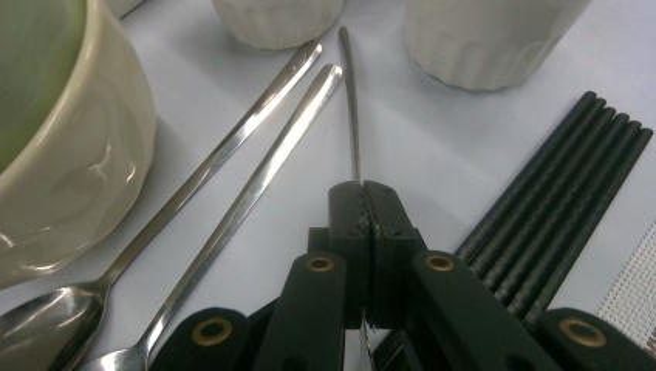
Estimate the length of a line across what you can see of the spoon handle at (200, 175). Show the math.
True size ~ 13.3 cm
Edges: (107, 283), (317, 43)
Size in the image = sqrt((317 - 107)**2 + (283 - 43)**2) = 319 px
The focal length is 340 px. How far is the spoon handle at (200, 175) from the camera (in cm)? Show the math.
Distance = focal length * true size / size in the image = 340 * 13.3 / 319 = 14.2 cm
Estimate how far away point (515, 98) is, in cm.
13.9
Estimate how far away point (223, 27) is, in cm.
16.8
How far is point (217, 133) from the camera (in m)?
0.145
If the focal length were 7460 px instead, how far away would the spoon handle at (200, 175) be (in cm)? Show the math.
Distance = focal length * true size / size in the image = 7460 * 13.3 / 319 = 311.0 cm
